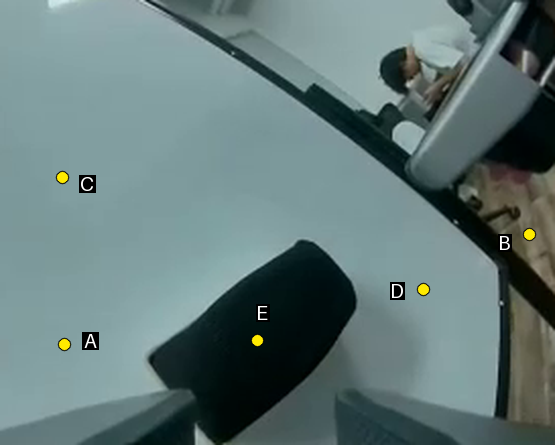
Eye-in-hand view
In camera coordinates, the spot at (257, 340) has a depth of 12.9 centimeters.
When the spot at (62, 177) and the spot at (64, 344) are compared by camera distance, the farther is the spot at (62, 177).
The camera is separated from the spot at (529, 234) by 123.3 centimeters.
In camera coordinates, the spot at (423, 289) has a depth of 24.4 centimeters.
